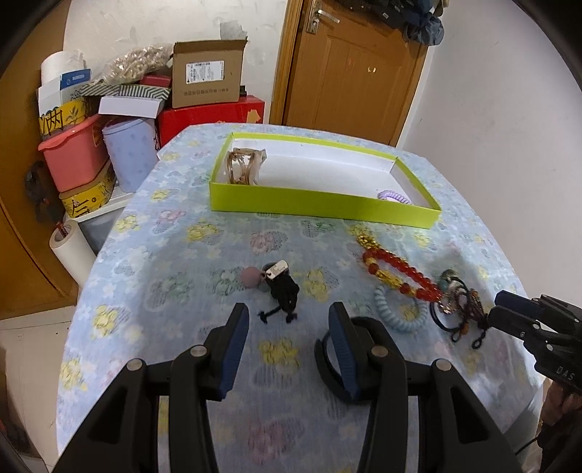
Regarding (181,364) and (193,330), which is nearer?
(181,364)

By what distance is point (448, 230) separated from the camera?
26.7cm

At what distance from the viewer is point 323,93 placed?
34.02 inches

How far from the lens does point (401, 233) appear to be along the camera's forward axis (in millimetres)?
241

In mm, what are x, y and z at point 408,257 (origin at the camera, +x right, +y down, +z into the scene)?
(128, 8, 214)

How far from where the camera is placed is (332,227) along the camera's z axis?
0.740ft

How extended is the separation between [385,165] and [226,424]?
0.404m

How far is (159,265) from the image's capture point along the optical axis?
16.4 cm

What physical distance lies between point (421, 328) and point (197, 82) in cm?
85.0

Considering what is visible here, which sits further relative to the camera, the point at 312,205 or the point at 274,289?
the point at 312,205

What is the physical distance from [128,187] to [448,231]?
2.905 ft

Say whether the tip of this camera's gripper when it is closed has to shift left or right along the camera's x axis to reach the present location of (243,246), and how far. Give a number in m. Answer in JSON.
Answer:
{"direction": "left", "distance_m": 0.038}

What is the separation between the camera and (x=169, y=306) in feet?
0.469

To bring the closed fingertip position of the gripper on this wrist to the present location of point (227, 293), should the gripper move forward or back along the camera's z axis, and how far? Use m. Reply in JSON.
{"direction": "forward", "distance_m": 0.029}

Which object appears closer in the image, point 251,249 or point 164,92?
point 251,249

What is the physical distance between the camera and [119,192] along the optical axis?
24.54 inches

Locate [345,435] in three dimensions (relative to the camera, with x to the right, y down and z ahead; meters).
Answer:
(0.036, 0.115, 0.100)

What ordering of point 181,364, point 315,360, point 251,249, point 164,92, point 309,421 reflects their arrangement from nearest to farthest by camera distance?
point 181,364 → point 309,421 → point 315,360 → point 251,249 → point 164,92

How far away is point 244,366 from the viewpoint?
0.412 feet

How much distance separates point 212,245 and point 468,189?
1399mm

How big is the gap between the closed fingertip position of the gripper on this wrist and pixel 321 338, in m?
0.038

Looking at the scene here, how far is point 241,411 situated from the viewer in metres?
0.105

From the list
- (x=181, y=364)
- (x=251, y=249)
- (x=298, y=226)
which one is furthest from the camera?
(x=298, y=226)

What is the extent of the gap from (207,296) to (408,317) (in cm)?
16.4

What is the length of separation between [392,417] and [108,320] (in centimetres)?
18.3

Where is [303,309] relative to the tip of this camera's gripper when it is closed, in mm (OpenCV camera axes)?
(12, 9, 29)

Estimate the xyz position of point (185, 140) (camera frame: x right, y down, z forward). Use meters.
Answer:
(-0.184, -0.196, 0.336)
